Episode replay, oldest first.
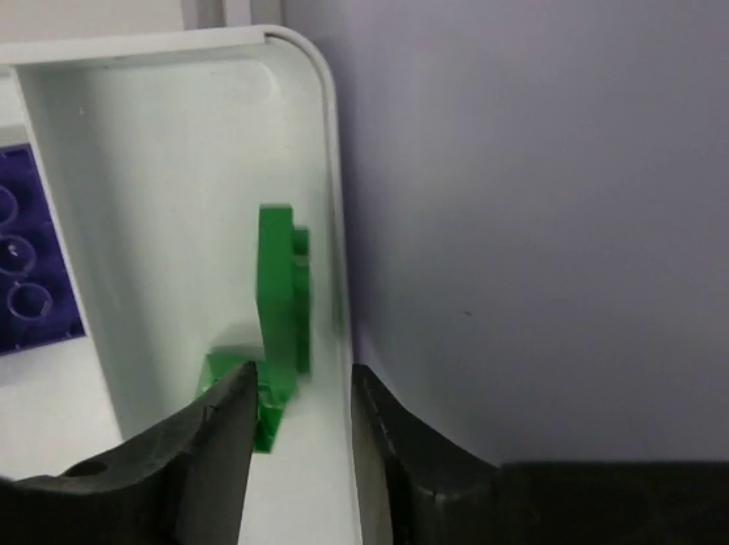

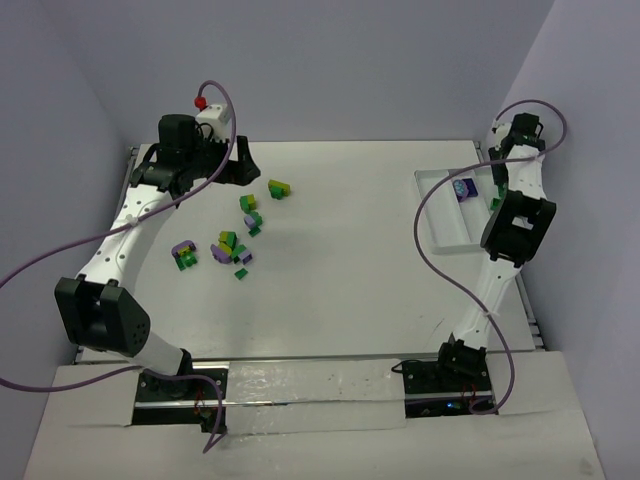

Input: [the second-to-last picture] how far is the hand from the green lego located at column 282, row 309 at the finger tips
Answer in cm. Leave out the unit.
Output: 2.3
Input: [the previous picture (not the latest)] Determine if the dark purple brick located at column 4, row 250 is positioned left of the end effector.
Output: Yes
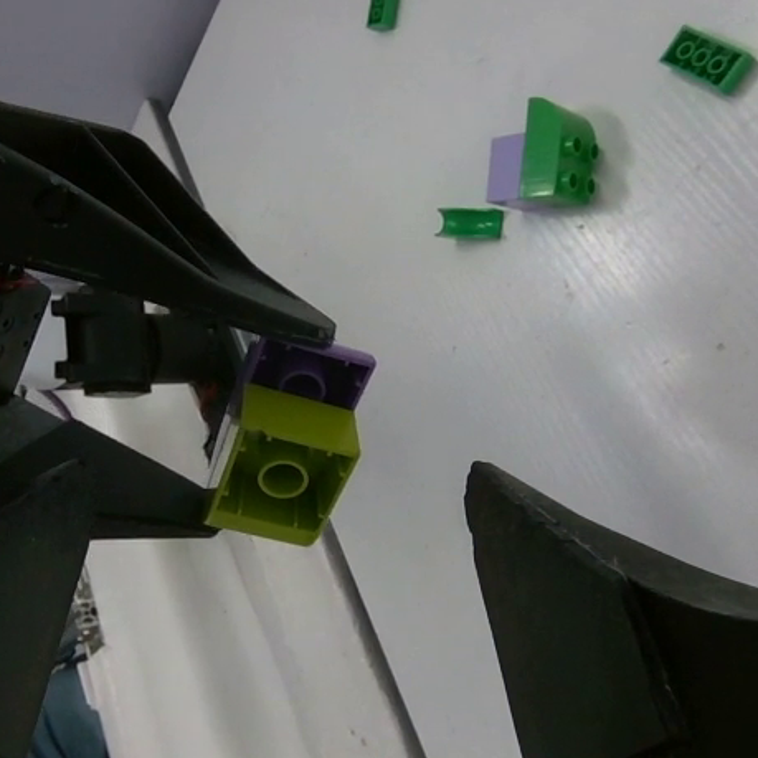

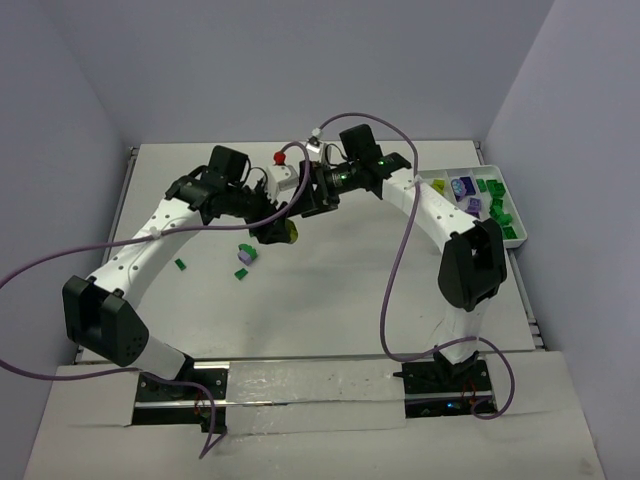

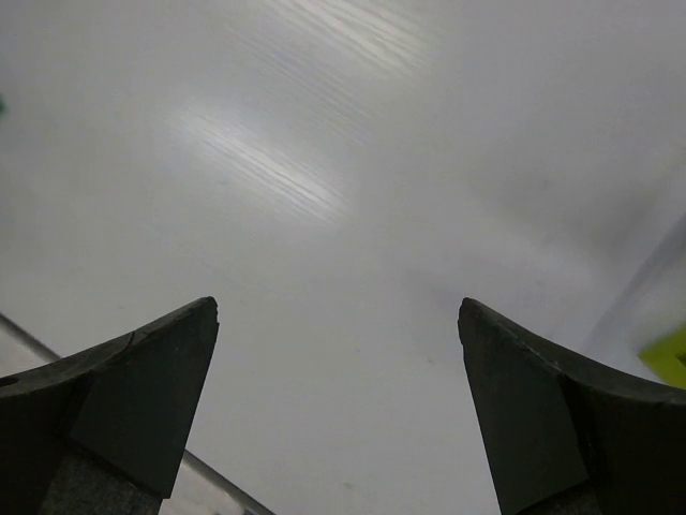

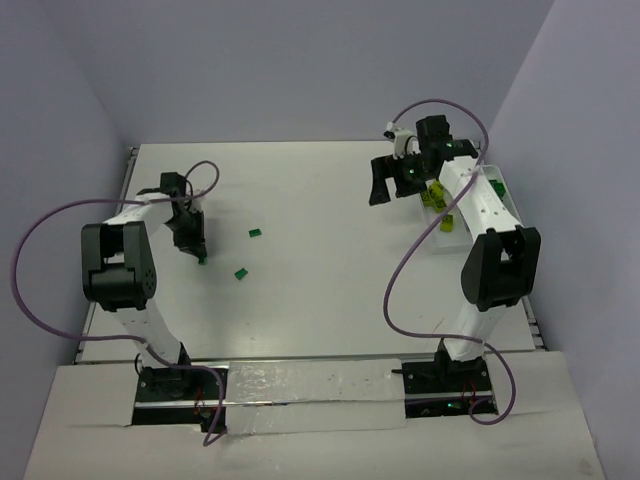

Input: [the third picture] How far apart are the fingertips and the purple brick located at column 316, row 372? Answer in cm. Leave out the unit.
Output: 3.5
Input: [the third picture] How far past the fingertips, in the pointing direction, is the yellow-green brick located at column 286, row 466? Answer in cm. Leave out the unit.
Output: 1.8
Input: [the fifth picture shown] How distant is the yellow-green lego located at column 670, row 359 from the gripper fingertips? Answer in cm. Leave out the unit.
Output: 23.4
